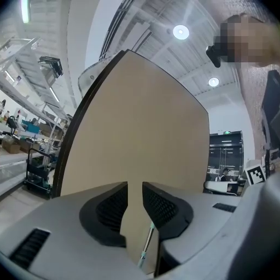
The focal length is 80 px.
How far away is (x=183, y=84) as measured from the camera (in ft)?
12.02

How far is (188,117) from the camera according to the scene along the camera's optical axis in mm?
486

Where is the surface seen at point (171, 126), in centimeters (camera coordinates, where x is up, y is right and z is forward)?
(6.5, 16.0, 40.4)

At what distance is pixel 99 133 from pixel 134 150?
5.58 inches

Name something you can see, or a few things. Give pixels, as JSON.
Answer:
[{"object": "mop handle", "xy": [145, 248]}]

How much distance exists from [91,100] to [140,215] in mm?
510

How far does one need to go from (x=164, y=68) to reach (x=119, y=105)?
474.4 cm

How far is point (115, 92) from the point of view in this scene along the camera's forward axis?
0.30 m

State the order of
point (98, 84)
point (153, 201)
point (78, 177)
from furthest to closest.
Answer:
point (98, 84)
point (78, 177)
point (153, 201)

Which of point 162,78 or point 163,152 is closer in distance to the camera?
point 163,152

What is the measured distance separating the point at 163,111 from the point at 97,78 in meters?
0.35

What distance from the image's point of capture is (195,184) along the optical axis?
0.46 metres

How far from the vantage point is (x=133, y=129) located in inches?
12.43

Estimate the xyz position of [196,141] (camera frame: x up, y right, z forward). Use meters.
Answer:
(-0.009, 0.380, 0.495)

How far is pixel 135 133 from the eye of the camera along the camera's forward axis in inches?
12.54

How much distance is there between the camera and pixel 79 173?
22.0 cm

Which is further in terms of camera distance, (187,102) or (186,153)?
(187,102)

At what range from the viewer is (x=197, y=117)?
21.30 inches
